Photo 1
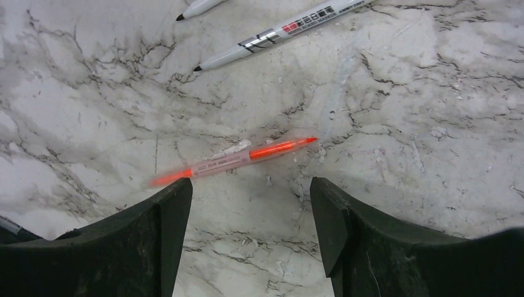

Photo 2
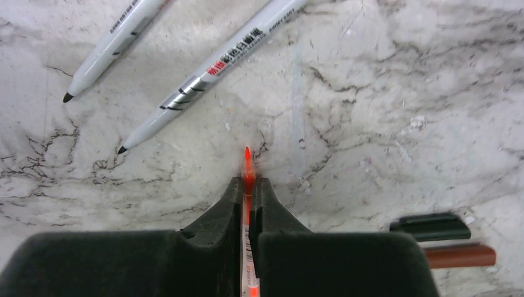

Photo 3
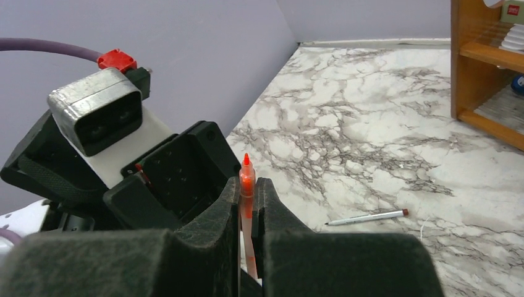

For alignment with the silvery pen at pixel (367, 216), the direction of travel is right.
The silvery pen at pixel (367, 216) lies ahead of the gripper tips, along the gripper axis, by 4.5 inches.
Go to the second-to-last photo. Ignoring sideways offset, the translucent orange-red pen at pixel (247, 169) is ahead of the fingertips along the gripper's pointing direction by 0.2 inches.
